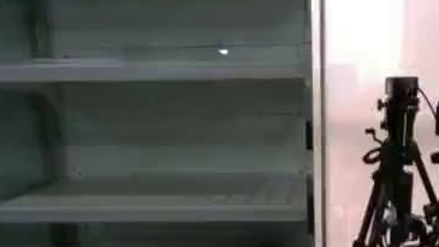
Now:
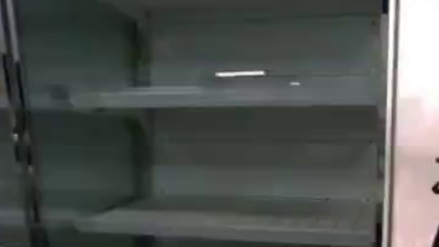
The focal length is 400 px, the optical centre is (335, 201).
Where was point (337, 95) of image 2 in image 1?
[262, 68]
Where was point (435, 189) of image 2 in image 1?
[366, 159]
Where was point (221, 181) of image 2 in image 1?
[145, 159]
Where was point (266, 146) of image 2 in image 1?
[191, 121]
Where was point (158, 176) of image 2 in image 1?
[72, 157]
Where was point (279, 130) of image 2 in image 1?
[204, 104]
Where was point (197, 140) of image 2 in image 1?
[114, 116]
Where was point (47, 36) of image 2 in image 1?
out of view
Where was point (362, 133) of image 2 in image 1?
[291, 105]
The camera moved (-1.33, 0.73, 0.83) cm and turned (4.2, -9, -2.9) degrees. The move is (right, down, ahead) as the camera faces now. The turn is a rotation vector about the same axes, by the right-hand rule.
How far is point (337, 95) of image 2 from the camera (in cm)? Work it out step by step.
In image 1: (262, 68)
Lens distortion: small
With the camera's turn undone = (262, 68) rotated by (-4.2, 9, 2.9) degrees = (332, 100)
Disparity in x = 332 - 337 = -5 px, too small to triangulate
Estimated depth: about 98.4 cm
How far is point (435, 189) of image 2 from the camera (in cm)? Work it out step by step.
In image 1: (366, 159)
Lens distortion: small
With the camera's turn undone = (366, 159) rotated by (-4.2, 9, 2.9) degrees = (432, 191)
Disparity in x = 432 - 435 = -3 px, too small to triangulate
Estimated depth: about 128.7 cm
